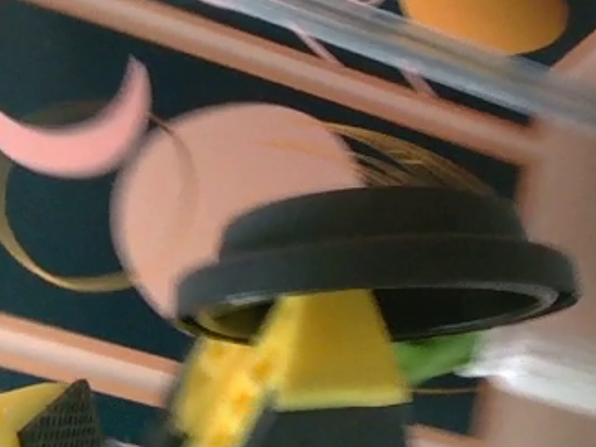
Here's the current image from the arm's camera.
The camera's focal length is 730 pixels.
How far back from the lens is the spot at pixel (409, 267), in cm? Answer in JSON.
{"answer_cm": 12.9}
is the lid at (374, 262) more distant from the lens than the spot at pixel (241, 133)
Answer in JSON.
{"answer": false}
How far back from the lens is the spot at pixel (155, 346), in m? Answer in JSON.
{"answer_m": 0.717}
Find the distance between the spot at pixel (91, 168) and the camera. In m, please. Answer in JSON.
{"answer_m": 0.745}
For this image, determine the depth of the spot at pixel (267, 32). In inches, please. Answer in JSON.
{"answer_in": 31.8}
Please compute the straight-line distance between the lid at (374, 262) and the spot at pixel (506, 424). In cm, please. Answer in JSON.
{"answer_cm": 67.9}
